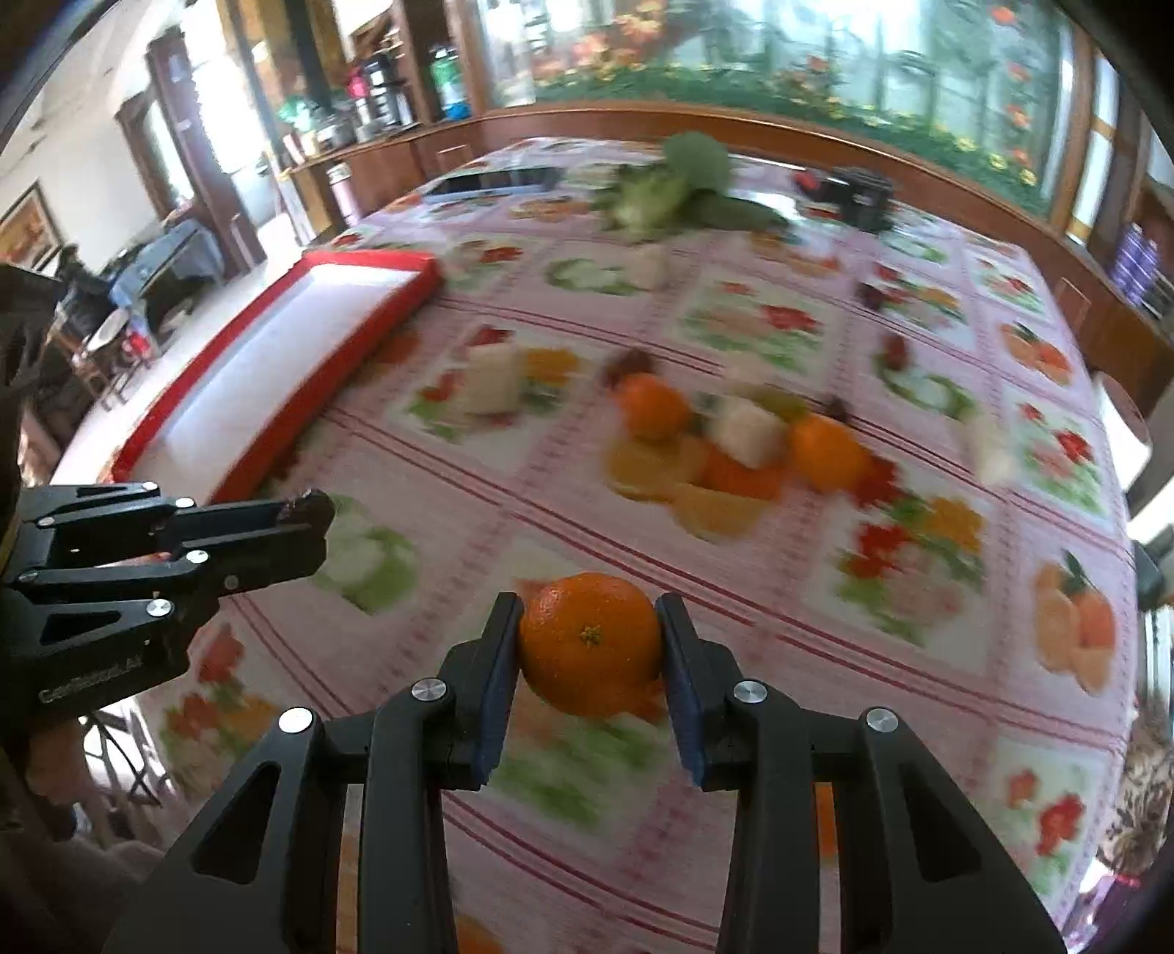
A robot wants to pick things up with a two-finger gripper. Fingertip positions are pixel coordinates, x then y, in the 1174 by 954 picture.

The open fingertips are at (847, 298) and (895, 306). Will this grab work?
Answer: No

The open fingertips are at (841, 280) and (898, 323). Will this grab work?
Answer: Yes

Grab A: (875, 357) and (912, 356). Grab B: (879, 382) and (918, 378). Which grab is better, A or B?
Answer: A

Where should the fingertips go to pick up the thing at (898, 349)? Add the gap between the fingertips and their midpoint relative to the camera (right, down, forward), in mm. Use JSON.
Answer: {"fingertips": [[866, 341], [919, 372]], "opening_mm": 42, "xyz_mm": [201, -86, 234]}

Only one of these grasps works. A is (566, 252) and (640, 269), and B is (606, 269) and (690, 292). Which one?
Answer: B

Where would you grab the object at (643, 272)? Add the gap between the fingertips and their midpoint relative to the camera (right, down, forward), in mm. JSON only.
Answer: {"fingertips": [[613, 277], [682, 278]], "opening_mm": 49, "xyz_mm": [45, -148, 289]}

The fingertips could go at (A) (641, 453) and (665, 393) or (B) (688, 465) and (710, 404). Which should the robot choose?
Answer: A

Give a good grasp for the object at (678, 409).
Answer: [[606, 469], [684, 380]]

